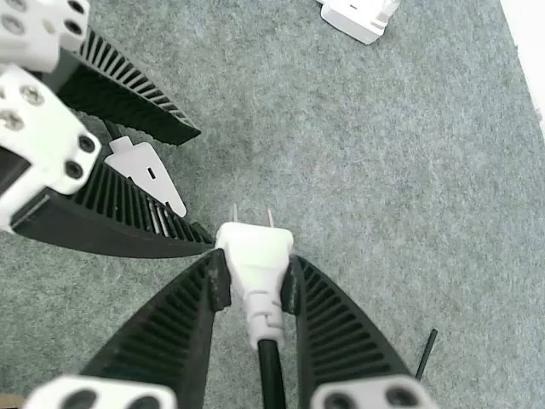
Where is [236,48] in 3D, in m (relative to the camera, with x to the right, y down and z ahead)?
(-0.030, -0.108, 0.267)

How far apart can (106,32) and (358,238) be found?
22.6 cm

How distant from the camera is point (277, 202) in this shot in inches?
10.90

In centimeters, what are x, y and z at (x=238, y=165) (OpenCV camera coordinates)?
(-2.9, -2.7, 26.6)

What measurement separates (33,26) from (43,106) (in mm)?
25

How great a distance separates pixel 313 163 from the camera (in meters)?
0.292

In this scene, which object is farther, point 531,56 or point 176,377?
point 531,56

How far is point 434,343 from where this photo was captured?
34.1cm

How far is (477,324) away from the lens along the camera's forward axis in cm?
36.5

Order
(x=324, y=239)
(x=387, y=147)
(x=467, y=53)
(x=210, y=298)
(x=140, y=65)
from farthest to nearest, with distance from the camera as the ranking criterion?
(x=467, y=53)
(x=387, y=147)
(x=324, y=239)
(x=140, y=65)
(x=210, y=298)

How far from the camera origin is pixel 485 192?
37.6cm

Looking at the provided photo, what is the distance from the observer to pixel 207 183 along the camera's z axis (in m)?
0.256

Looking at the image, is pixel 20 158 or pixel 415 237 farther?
pixel 415 237

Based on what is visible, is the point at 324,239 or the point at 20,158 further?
the point at 324,239

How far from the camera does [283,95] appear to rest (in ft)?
0.927

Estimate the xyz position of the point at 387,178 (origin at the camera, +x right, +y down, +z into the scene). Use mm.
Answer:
(90, -22, 323)

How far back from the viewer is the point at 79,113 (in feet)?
0.738

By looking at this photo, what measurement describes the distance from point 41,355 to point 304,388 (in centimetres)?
19.6

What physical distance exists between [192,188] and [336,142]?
0.120 meters

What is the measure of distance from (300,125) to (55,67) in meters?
0.188

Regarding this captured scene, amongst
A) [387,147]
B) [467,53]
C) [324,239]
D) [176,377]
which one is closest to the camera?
[176,377]

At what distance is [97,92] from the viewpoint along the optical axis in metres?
0.140

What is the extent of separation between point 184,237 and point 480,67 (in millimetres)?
362
